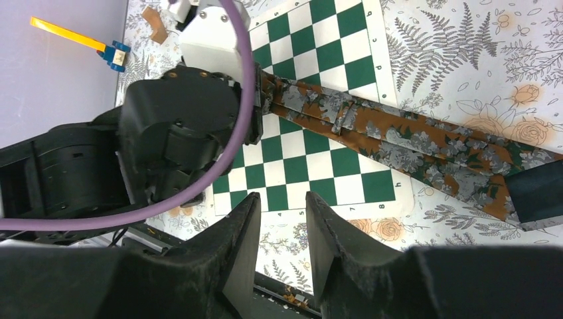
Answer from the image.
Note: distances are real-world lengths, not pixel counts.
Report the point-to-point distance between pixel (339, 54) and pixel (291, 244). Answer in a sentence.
My estimate is 10.7 inches.
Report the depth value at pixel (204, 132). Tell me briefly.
Maybe 7.3 inches.
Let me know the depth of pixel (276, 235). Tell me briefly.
16.9 inches from the camera.
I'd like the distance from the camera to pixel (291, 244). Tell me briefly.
Around 16.3 inches.
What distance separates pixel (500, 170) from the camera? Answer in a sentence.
I'd estimate 11.1 inches.
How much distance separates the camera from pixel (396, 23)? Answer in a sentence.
I'd say 13.9 inches.
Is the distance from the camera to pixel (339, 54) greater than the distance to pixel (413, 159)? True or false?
True
